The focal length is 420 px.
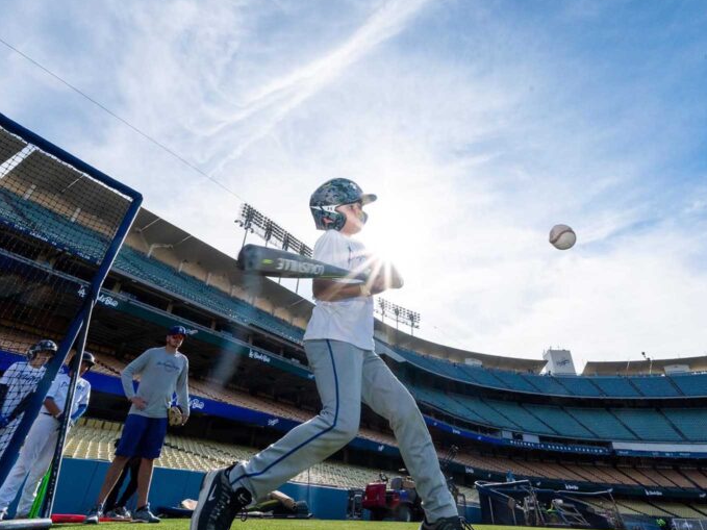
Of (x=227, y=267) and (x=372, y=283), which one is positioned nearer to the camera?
(x=372, y=283)

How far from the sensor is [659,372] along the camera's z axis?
127 ft

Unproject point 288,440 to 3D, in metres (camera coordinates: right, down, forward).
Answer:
(-0.31, 0.85, 2.05)

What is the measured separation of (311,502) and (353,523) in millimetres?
6636

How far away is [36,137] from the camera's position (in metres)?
3.18

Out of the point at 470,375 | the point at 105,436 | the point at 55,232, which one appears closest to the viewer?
the point at 55,232

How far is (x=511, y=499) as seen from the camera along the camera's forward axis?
1212 cm

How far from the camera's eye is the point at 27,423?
9.78 feet

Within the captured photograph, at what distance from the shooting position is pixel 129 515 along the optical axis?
182 inches

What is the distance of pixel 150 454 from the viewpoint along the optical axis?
430 cm

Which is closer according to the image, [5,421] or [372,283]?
[372,283]

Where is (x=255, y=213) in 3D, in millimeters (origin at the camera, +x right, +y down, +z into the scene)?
(-6452, -3398, 27956)

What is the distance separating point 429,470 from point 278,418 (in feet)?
54.7

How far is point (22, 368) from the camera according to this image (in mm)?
4271

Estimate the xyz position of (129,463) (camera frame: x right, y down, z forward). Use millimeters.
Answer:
(-2350, 2091, 4516)

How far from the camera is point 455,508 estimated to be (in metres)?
2.15

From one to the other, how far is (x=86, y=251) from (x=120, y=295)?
1169 cm

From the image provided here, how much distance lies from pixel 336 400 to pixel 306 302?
2637 cm

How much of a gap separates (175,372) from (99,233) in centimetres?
160

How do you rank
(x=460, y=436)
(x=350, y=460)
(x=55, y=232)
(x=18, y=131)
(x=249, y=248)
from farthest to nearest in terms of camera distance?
(x=460, y=436), (x=350, y=460), (x=55, y=232), (x=18, y=131), (x=249, y=248)

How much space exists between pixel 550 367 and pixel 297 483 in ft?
121

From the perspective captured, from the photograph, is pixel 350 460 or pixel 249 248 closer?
pixel 249 248

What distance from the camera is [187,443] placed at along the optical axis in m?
16.3
